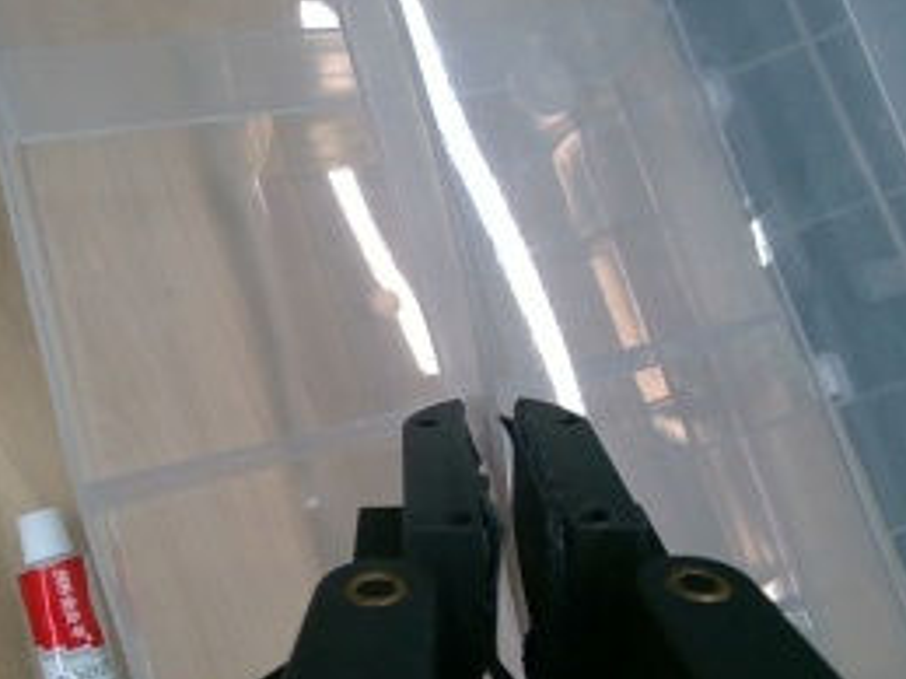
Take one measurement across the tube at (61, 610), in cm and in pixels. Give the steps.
Real span ≈ 1.9 cm
Opposite edges: (30, 618), (91, 603)
Span in pixels = √((91 − 30)² + (618 − 603)²) = 63 px
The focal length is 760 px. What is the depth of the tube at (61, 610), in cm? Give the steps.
Distance = focal length × real span / span in pixels = 760 × 1.9 / 63 = 22.9 cm
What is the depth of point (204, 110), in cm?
31.4
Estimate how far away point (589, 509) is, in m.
0.080
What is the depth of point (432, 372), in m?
0.313
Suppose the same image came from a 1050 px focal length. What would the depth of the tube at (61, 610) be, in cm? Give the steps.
Distance = focal length × real span / span in pixels = 1050 × 1.9 / 63 = 31.7 cm
